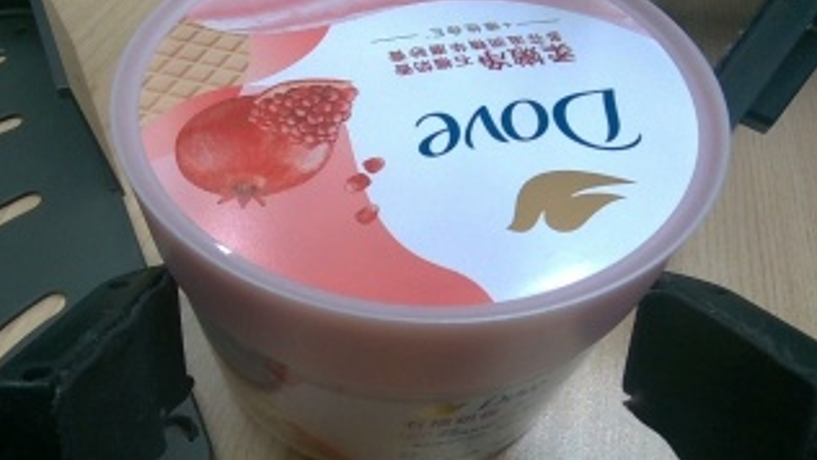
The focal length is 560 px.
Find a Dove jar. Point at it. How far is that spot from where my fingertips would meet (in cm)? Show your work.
Where the fingertips would meet: at (402, 316), depth ≈ 11.4 cm
Dove jar: at (420, 143), depth ≈ 7.3 cm
Ahead = object depth − fingertip depth = 7.3 − 11.4 = -4.1 cm
Right of the fingertips ≈ -0.1 cm
Down from the fingertips ≈ -2.5 cm
Distance = √(ahead² + right² + down²) = √((-4.1)² + (-0.1)² + (-2.5)²) = 4.8 cm
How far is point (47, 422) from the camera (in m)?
0.062
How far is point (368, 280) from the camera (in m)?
0.062
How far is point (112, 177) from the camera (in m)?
0.172
